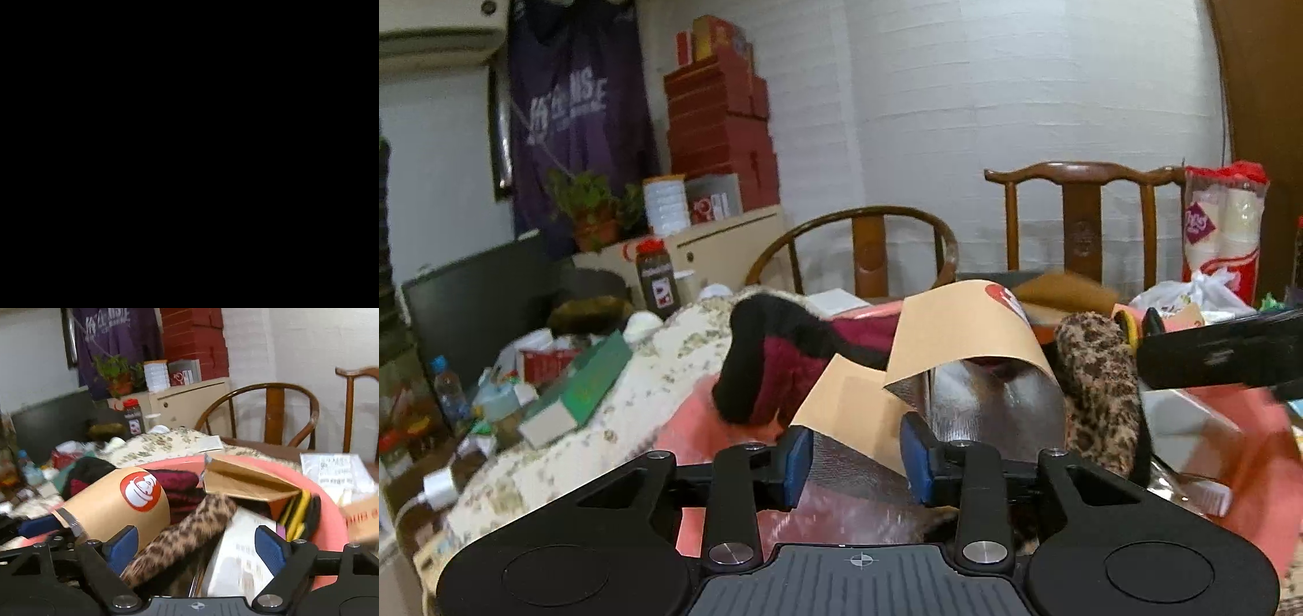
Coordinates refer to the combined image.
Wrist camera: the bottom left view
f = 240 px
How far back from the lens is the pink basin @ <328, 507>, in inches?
about 8.6 inches
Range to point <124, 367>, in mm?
about 1293 millimeters
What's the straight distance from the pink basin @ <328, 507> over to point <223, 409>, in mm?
about 1299 millimeters
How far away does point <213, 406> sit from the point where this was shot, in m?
about 1.370 meters
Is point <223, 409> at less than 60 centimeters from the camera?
no
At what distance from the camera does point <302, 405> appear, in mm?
about 1285 millimeters
